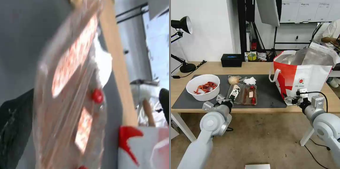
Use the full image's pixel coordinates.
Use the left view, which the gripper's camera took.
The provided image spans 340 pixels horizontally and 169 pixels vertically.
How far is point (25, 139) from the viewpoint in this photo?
97 millimetres

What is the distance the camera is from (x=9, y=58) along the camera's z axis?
157mm

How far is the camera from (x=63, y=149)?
196 mm

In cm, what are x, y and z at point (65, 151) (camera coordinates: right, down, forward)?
(-2.6, 7.0, 19.9)

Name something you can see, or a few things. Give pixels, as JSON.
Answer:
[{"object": "tilted tray", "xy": [66, 103]}]

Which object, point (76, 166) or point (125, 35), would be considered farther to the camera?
point (125, 35)

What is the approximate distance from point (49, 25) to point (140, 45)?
3.04 meters

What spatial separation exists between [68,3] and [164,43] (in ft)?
9.46

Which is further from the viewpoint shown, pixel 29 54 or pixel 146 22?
pixel 146 22

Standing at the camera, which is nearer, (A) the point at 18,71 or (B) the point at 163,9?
(A) the point at 18,71

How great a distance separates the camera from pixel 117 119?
495mm

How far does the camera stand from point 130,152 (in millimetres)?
416

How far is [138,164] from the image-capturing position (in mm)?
380

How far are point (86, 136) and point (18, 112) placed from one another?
0.17 meters

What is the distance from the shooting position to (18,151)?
88mm

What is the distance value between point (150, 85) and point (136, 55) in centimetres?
102.8

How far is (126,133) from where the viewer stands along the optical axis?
1.540 feet

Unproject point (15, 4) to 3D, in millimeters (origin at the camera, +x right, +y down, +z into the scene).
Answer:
(-81, -70, 172)
